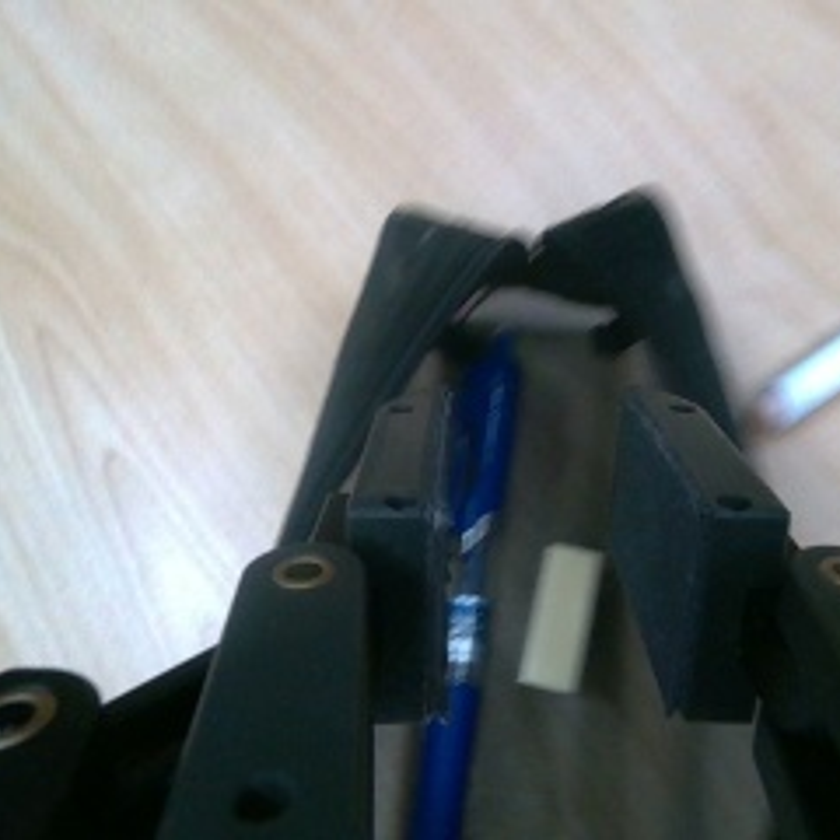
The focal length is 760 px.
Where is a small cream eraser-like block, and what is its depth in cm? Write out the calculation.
Pixel: (558, 614)
Edge pixels: (547, 691), (575, 546)
Span in the image = √((575 - 547)² + (691 - 546)²) = 148 px
Actual span ≈ 3.4 cm
Distance from the camera = focal length · actual span / span in the image = 760 · 3.4 / 148 = 17.5 cm
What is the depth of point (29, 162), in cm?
25.8
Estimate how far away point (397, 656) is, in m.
0.08
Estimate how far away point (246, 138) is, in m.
0.25
